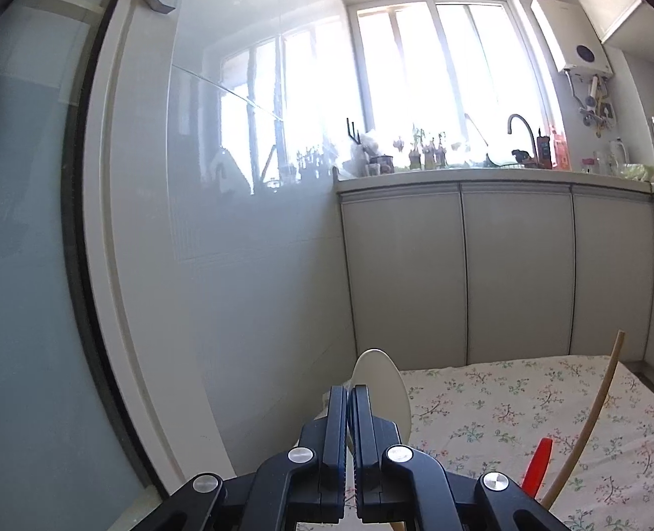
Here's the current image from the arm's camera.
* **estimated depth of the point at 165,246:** 8.1 inches
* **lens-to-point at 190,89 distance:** 15.3 inches
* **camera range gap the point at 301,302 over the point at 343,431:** 24.9 inches
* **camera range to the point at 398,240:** 39.3 inches
